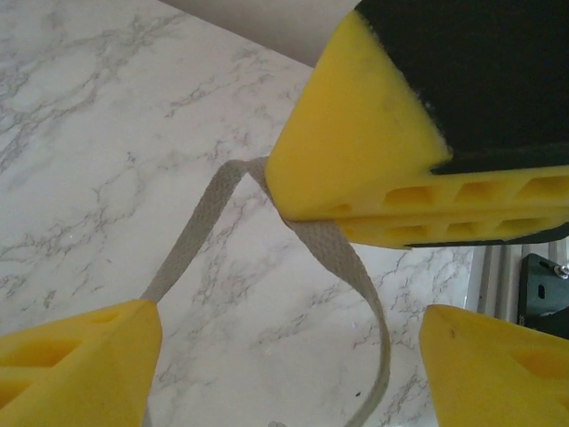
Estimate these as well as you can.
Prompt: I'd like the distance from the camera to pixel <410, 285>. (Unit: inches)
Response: 13.3 inches.

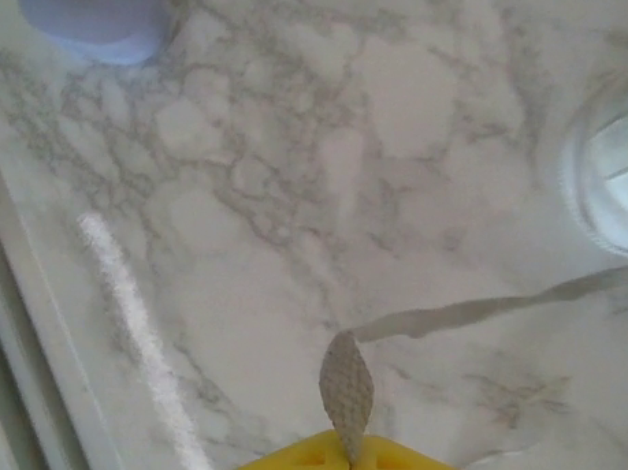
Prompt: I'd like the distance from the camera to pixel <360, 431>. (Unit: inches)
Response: 3.2 inches.

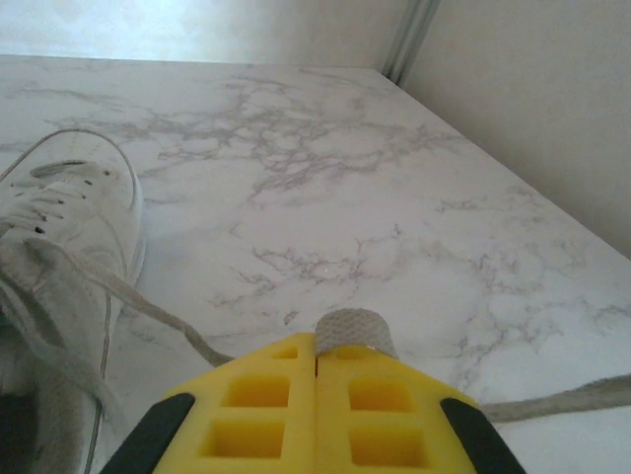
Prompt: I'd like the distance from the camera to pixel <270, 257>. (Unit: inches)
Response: 11.6 inches.

